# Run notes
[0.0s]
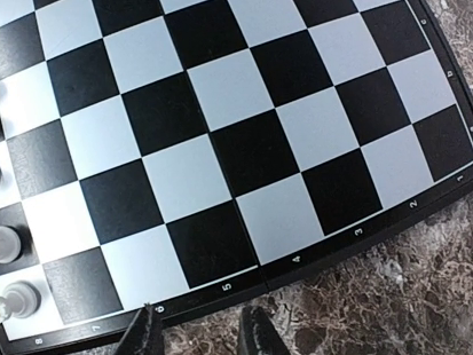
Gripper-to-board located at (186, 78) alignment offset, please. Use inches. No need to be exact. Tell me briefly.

Just 0 inches to the left and 1 inch up.

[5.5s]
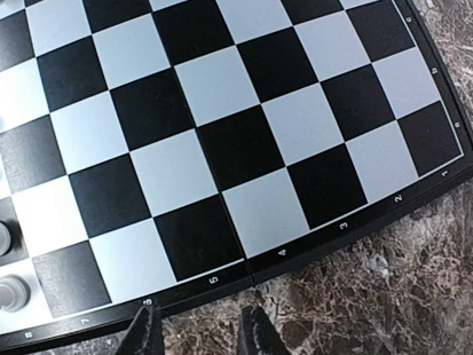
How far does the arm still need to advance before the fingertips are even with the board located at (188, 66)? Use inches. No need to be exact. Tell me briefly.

About 5 inches along the axis.

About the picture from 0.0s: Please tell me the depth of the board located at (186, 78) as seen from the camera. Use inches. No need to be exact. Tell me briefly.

About 7 inches from the camera.

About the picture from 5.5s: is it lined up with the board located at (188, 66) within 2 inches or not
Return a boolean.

true

